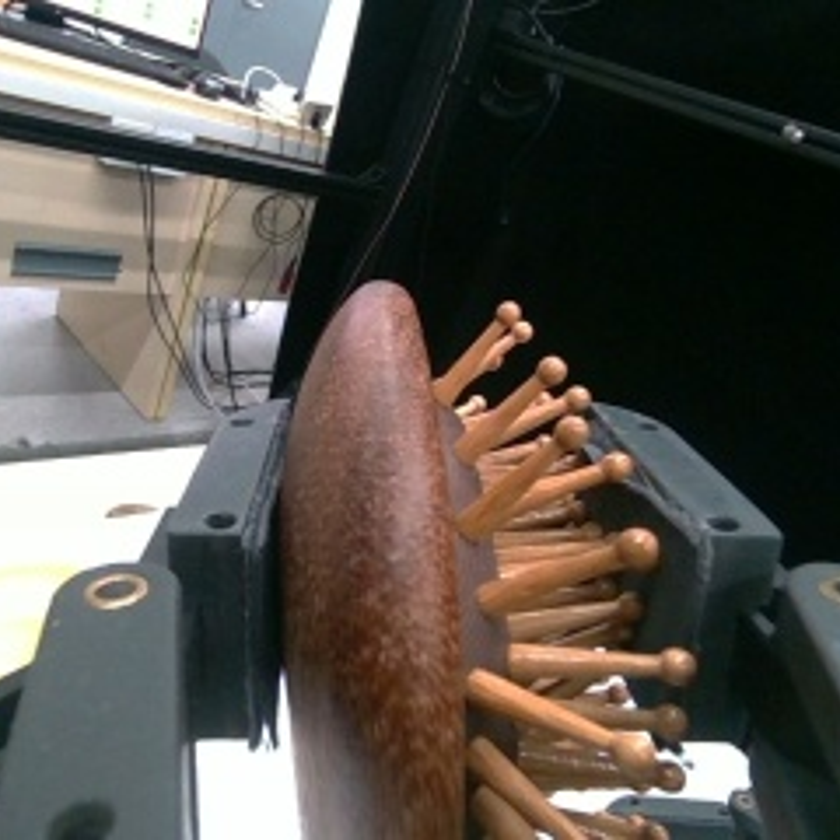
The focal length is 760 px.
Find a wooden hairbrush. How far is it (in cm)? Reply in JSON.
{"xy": [498, 663], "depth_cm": 8.5}
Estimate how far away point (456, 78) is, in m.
1.354
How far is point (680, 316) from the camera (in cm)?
123.3
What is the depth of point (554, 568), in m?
0.086
